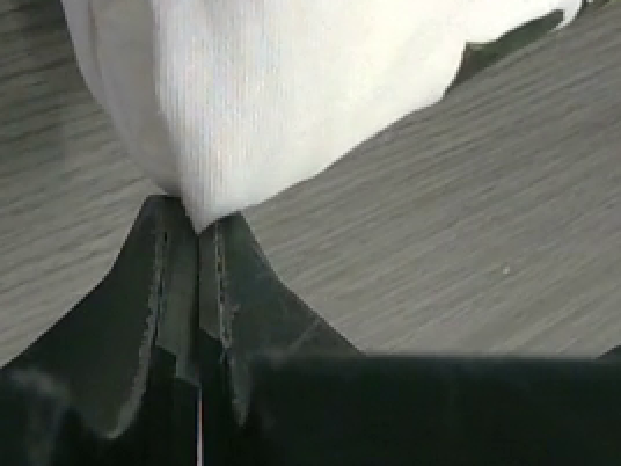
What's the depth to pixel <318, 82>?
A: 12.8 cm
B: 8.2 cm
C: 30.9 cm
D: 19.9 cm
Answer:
A
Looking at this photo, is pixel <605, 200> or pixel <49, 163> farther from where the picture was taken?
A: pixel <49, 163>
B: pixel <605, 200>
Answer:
B
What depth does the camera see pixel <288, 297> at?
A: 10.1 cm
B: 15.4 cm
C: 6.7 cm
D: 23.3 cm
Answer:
A
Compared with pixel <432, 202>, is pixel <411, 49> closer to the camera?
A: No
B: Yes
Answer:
B
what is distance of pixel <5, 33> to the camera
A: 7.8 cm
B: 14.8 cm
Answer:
B
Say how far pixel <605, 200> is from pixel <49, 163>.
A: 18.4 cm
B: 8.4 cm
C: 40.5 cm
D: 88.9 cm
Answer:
A
